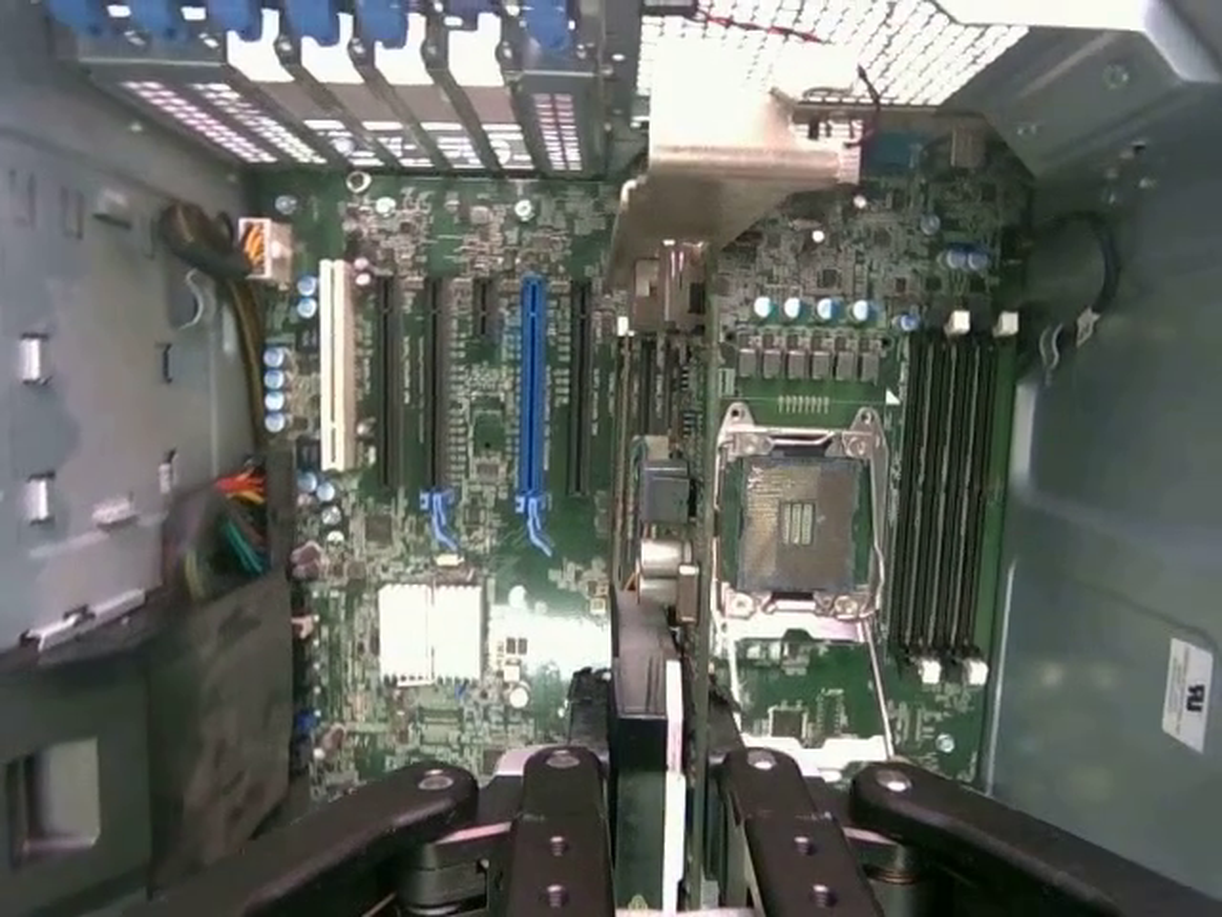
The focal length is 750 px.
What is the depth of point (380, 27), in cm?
19.3
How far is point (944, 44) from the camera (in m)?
0.221
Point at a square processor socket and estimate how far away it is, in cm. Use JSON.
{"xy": [799, 495], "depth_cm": 32.3}
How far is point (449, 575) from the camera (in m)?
0.328
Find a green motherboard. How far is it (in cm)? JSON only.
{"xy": [464, 558], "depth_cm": 32.7}
